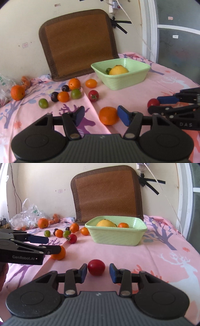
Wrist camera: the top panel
Depth comparison of the basket at [125, 80] and the mandarin at [108, 115]: the farther is the basket.
The surface at [106, 68] is at a depth of 385 mm.
The distance between the camera and the surface at [161, 89] comes out to 250 mm.
The range from the camera to the red tomato at [93, 95] is 220 mm.
Of the surface at [113, 123] and the surface at [105, 46], the one nearer the lens is the surface at [113, 123].
